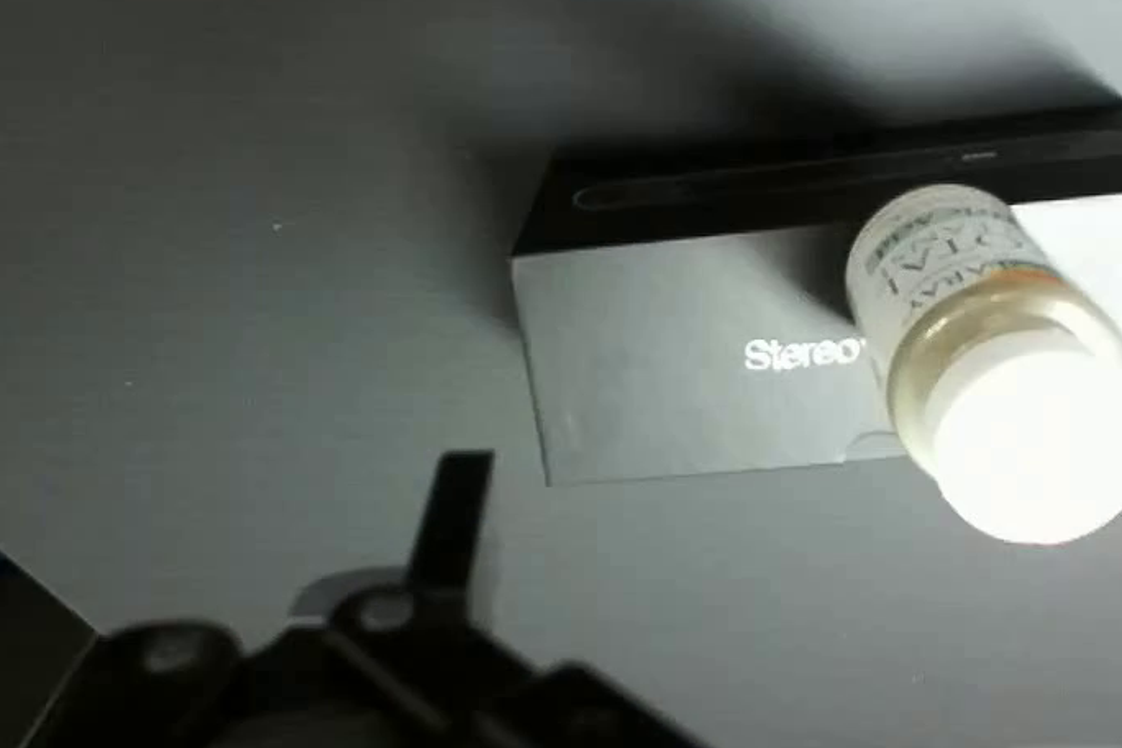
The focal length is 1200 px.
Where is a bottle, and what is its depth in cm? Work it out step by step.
Position in the image: (1001, 353)
Edge pixels: (901, 440), (1081, 296)
Span in the image = √((1081 - 901)² + (440 - 296)²) = 231 px
Actual span ≈ 4.6 cm
Distance = focal length · actual span / span in the image = 1200 · 4.6 / 231 = 23.9 cm
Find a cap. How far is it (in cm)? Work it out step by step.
Position in the image: (1037, 410)
Edge pixels: (1012, 332), (1066, 539)
Span in the image = √((1066 - 1012)² + (539 - 332)²) = 214 px
Actual span ≈ 4.1 cm
Distance = focal length · actual span / span in the image = 1200 · 4.1 / 214 = 23.0 cm
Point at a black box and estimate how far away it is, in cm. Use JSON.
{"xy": [696, 353], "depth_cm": 34.3}
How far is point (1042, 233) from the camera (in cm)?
32.0
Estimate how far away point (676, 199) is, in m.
0.37
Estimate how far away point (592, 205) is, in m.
0.37
